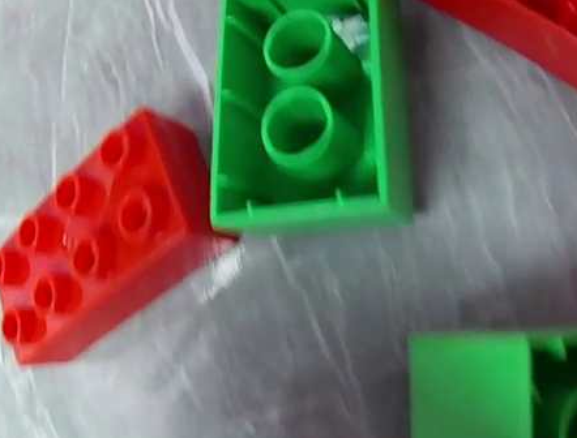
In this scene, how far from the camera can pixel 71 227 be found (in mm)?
116

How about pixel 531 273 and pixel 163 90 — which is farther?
pixel 163 90

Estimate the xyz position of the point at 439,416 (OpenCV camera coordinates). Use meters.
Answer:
(0.023, 0.030, 0.078)

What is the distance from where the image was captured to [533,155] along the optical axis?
0.312 ft

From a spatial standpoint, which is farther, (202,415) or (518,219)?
(202,415)

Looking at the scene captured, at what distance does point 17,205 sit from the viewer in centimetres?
15.7

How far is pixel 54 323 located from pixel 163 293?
27 mm

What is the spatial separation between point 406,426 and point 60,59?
5.74 inches

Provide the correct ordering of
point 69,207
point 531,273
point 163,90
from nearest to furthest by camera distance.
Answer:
point 531,273 → point 69,207 → point 163,90

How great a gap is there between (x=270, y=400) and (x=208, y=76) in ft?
0.251

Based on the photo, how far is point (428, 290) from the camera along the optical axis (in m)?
0.100

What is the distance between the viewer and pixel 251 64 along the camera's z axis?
0.104 meters

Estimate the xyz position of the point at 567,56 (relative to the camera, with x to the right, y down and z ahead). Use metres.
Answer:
(0.045, -0.028, 0.081)

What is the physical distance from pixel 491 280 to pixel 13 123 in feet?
0.507

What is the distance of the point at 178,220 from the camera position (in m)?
0.103

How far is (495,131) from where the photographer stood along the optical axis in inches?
3.89

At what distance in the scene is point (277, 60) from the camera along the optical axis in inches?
3.87

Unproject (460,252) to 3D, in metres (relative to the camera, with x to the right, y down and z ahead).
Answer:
(0.032, 0.006, 0.099)

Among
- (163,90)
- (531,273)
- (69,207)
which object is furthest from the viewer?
(163,90)

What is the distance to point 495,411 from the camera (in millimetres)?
66

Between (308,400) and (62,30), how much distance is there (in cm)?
13.9

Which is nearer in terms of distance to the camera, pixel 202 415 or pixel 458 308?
pixel 458 308
